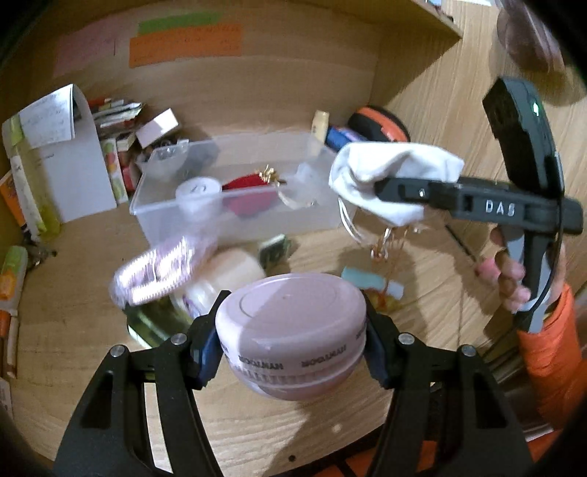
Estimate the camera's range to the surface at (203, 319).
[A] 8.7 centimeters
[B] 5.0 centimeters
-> A
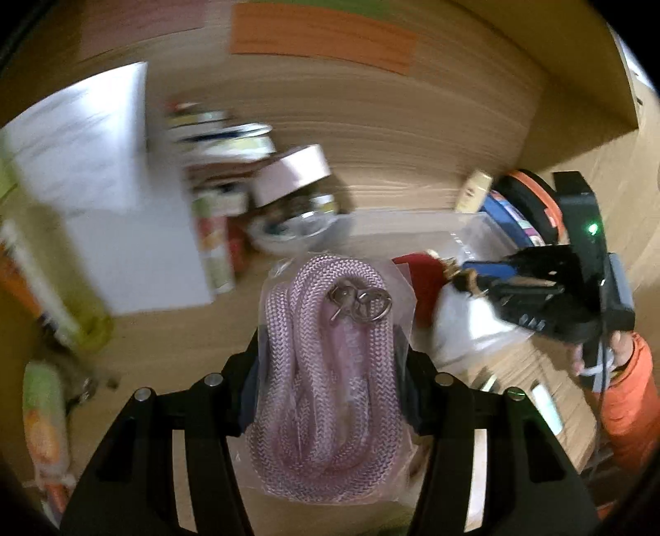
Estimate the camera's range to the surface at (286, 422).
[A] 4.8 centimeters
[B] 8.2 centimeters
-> B
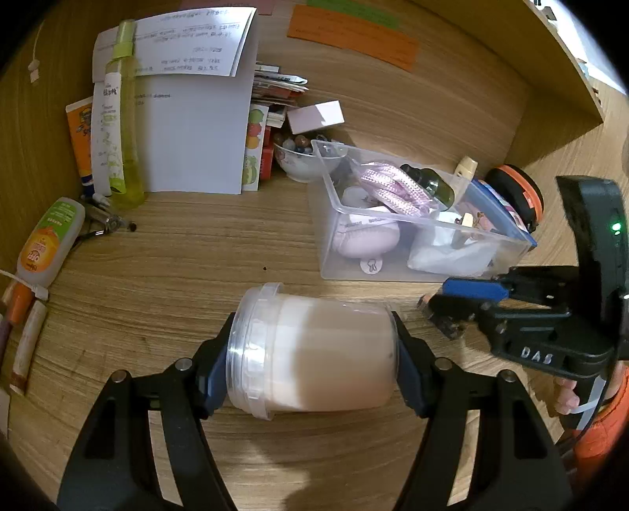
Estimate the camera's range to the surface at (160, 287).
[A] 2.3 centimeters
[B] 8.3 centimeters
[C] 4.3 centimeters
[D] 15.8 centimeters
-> D
